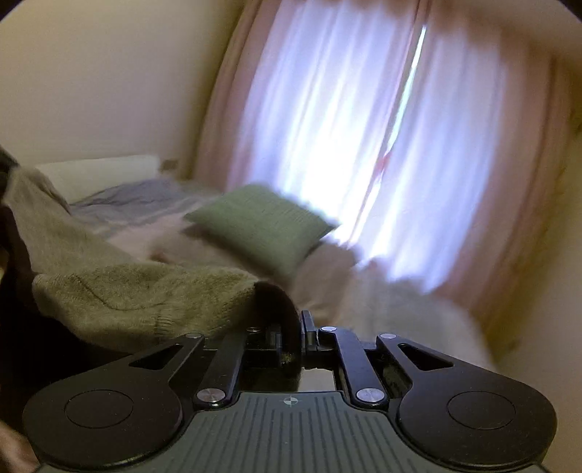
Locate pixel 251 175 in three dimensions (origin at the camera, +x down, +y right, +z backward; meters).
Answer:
(-0.577, -0.224, -1.908)

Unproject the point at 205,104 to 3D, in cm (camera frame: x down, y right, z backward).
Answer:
(-134.4, -68.6, -208.4)

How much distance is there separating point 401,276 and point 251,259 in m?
1.30

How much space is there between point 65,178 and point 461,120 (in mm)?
2538

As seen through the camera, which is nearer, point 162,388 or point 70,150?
point 162,388

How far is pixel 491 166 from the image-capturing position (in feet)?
4.79

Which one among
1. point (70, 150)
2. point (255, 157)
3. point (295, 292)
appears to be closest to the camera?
point (295, 292)

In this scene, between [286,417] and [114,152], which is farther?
[114,152]

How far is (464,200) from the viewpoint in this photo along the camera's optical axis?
1572 millimetres

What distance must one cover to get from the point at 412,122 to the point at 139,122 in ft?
6.32

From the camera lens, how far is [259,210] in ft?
3.17

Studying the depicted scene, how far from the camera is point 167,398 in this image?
54 mm

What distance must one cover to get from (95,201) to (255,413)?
156.7 centimetres

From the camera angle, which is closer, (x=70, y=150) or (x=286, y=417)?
(x=286, y=417)

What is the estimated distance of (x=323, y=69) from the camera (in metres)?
1.65

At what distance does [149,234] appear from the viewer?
1.13 metres

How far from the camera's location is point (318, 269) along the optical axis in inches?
37.57

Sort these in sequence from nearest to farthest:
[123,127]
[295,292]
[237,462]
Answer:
[237,462], [295,292], [123,127]

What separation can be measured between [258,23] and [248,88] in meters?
0.66

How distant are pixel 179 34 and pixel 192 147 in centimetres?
105.0

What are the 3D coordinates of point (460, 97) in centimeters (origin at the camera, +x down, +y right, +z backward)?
(-116.2, 132.2, -142.1)

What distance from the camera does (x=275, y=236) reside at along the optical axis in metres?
0.91

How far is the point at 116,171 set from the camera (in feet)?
4.50
